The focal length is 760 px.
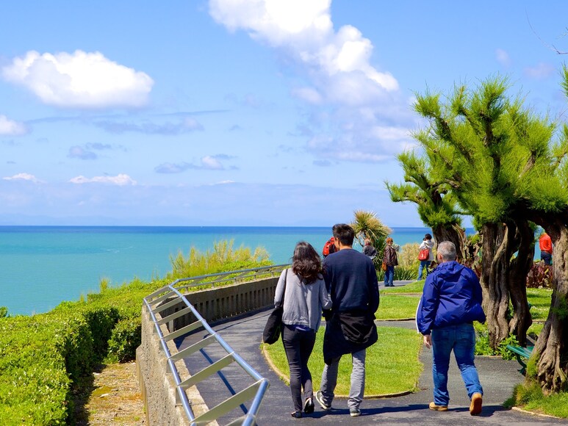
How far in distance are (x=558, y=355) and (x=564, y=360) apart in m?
0.12

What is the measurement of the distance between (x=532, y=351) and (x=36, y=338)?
7.09 m

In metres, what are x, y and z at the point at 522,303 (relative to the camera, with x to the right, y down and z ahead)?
(4.04, 1.54, 12.91)

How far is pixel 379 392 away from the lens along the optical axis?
9.73 metres

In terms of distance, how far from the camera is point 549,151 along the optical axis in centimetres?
1169

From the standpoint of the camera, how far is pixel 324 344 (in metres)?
8.45

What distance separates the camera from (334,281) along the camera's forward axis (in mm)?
8389

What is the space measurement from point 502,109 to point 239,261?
1975 centimetres

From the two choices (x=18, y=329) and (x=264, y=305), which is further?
(x=264, y=305)

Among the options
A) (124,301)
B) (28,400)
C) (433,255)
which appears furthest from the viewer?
(433,255)

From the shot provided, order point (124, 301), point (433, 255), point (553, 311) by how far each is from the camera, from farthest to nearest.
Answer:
point (433, 255), point (124, 301), point (553, 311)

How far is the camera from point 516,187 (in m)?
10.3

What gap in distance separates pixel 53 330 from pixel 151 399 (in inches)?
159

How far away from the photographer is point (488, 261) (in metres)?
13.8

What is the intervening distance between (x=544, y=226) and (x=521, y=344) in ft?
12.0

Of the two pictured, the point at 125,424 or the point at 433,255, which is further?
the point at 433,255

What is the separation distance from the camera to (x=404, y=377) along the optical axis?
10.8m

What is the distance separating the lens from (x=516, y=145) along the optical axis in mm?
11215

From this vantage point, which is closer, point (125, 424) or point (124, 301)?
point (125, 424)

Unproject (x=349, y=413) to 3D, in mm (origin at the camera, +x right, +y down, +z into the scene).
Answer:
(731, 2247, 8500)

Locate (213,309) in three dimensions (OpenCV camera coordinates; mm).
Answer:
(-1682, 2304, 18093)

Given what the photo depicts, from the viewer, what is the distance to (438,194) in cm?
1995

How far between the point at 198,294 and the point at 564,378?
30.4 ft
